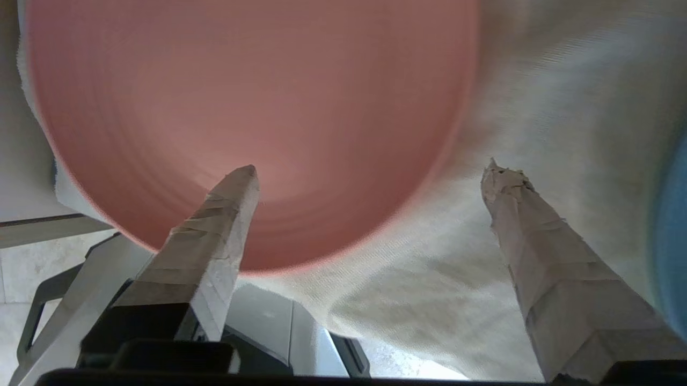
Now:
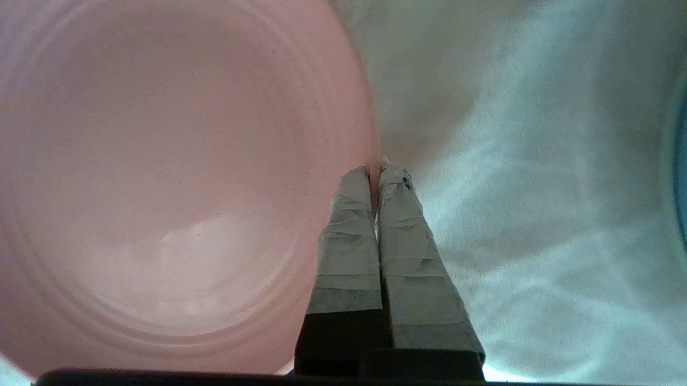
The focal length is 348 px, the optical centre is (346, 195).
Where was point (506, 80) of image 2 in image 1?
[515, 118]
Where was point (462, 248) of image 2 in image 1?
[456, 266]
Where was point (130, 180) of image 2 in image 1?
[156, 164]
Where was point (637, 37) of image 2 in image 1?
[635, 96]
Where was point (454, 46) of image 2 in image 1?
[471, 82]
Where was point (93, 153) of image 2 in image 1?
[126, 135]
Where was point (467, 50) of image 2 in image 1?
[482, 87]
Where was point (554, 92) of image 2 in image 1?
[557, 135]
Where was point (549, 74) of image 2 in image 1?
[554, 118]
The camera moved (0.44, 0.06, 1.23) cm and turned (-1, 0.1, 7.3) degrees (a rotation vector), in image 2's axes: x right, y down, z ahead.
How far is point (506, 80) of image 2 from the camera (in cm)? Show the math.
Match in image 1: (515, 118)
Lens distortion: small
Corrected for the turn = (515, 118) rotated by (1, -0.1, -7.3) degrees = (503, 91)
Parallax in y = 91 - 80 = 11 px
Pixels from centre = 91 - 195 = -104 px
Depth = (focal length × move down - pixels from centre × move ahead) / parallax = (348 × 0.06 - (-104) × 1.23) / 11 = (20.88 - (-127.92)) / 11 = 148.8 / 11 = 13.5 cm
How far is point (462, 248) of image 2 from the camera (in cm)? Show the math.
Match in image 1: (456, 266)
Lens distortion: small
Corrected for the turn = (456, 266) rotated by (1, -0.1, -7.3) degrees = (463, 245)
Parallax in y = 245 - 248 = -3 px, too small to triangulate
Depth ≈ 15.3 cm
